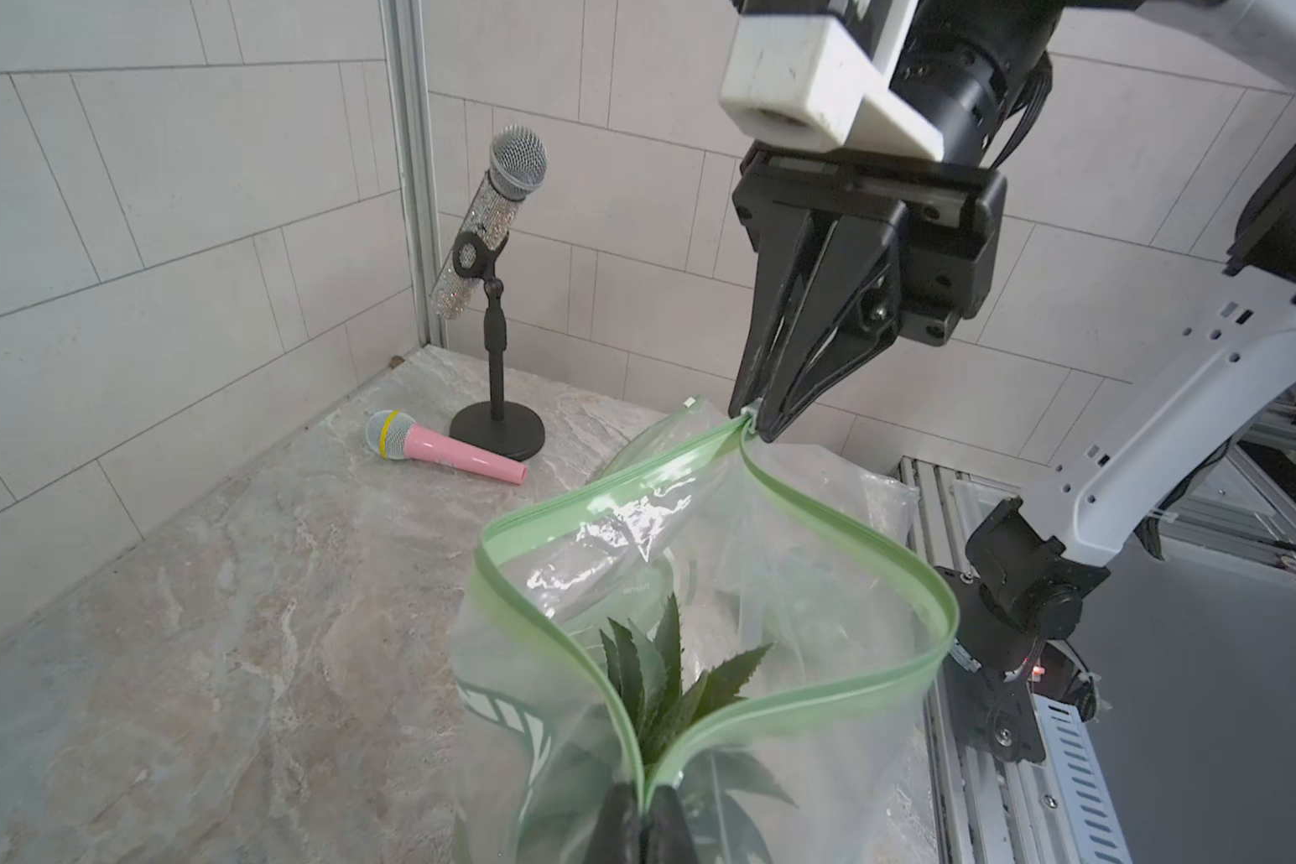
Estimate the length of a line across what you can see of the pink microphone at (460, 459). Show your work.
Physical size ≈ 17.4 cm
Endpoints: (367, 425), (521, 482)
Size in the image = √((521 − 367)² + (482 − 425)²) = 164 px
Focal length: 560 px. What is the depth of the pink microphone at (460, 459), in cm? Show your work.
Depth = focal length × physical size / size in the image = 560 × 17.4 / 164 = 59.4 cm
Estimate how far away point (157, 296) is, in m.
0.482
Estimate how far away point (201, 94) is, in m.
0.467
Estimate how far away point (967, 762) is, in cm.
45.3
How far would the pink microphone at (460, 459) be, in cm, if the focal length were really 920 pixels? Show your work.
Depth = focal length × physical size / size in the image = 920 × 17.4 / 164 = 97.6 cm
